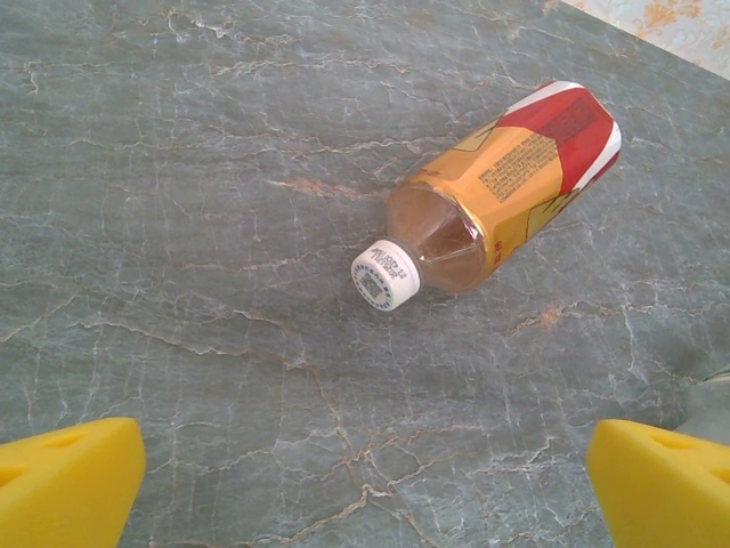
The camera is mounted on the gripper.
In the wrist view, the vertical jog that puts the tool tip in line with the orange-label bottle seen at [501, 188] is 16 mm up.
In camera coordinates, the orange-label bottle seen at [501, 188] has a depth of 213 mm.
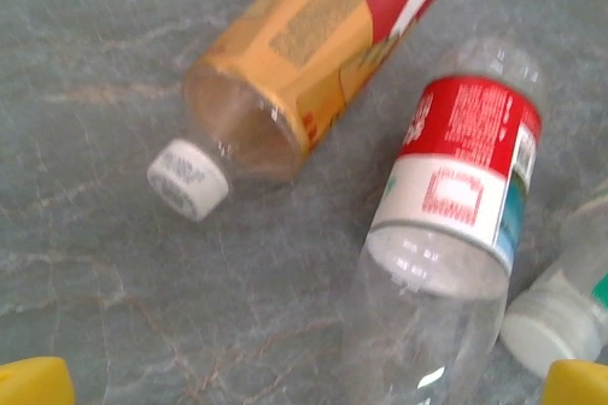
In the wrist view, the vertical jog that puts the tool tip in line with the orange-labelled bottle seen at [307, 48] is 45 mm up.
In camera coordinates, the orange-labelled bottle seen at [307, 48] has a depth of 195 mm.
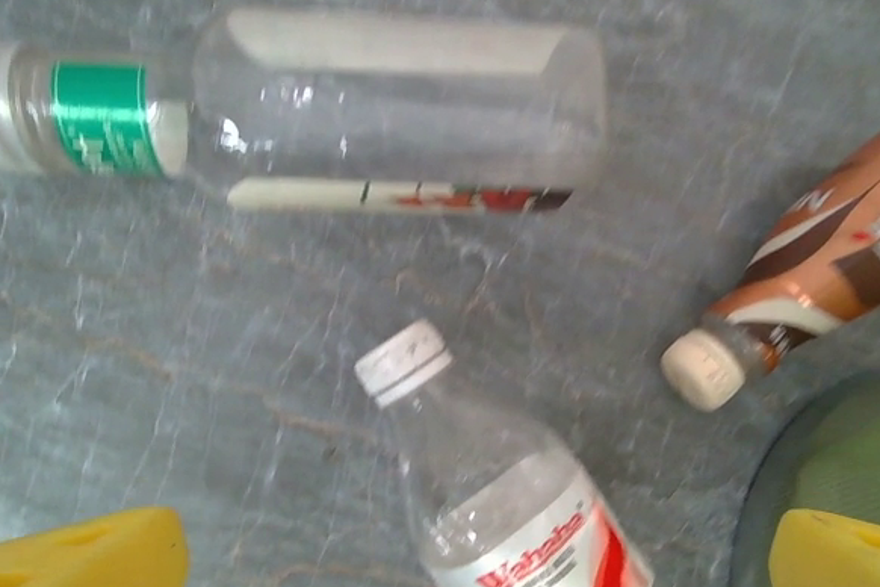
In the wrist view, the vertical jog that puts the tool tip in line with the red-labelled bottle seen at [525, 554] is 76 mm down.
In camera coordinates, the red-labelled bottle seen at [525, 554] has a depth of 184 mm.
